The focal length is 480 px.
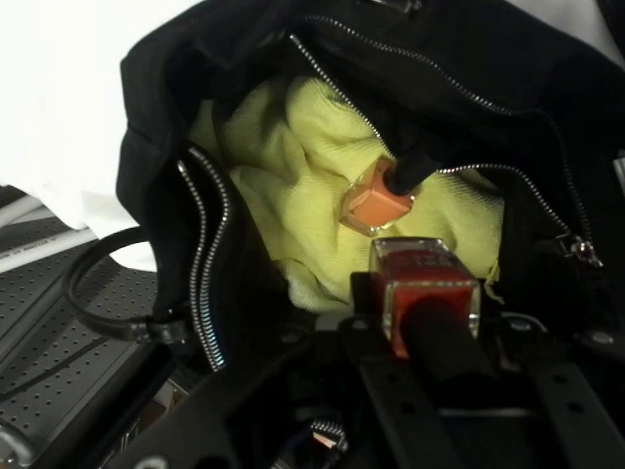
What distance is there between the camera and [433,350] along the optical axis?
4.52 inches

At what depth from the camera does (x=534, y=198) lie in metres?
0.25

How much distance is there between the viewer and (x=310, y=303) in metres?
0.31

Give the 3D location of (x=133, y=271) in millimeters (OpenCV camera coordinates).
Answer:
(-439, 91, 1185)

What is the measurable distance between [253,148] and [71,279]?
130 millimetres

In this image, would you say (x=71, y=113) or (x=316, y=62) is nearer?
(x=316, y=62)

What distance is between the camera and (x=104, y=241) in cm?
31.6

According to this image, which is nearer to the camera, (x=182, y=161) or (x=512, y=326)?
(x=512, y=326)

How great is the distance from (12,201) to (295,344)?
3.827ft

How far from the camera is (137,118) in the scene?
0.592 feet

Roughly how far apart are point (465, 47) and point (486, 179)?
0.11 meters

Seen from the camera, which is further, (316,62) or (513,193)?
(513,193)

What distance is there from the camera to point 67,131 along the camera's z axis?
40.1 cm

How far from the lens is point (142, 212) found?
0.604 ft

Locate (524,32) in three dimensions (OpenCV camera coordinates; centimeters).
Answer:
(8.2, -7.8, 18.2)

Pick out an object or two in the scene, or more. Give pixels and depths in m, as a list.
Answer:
- white cloth [17, 77]: 0.390 m

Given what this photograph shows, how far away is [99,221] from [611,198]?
398 mm

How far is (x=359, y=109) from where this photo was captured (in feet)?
0.78
